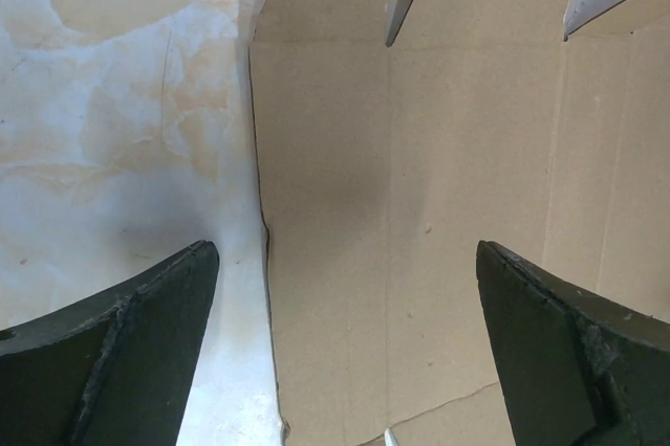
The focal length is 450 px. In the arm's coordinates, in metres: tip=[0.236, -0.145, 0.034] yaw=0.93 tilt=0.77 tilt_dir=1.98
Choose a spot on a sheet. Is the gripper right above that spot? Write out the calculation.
Sheet: at (459, 153)
Spot straight below the gripper: (318, 234)
Offset right in the picture ≈ 0.064 m
Offset up in the picture ≈ 0.026 m
Picture right, in the arm's axes = (cos(yaw), sin(yaw)) = (cos(0.93), sin(0.93)) = (0.598, 0.802)
Picture up, in the arm's axes = (-sin(yaw), cos(yaw)) = (-0.802, 0.598)
Move = offset right × picture right + offset up × picture up = 0.064 × (0.598, 0.802) + 0.026 × (-0.802, 0.598) = (0.017, 0.067) m
Goal = tip + move = (0.236, -0.145) + (0.017, 0.067) = (0.253, -0.078) m
Distance to move = √(0.017² + 0.067²) = 0.069 m
Lined up (within 0.02 m)? 0.069 ≥ 0.02, so no
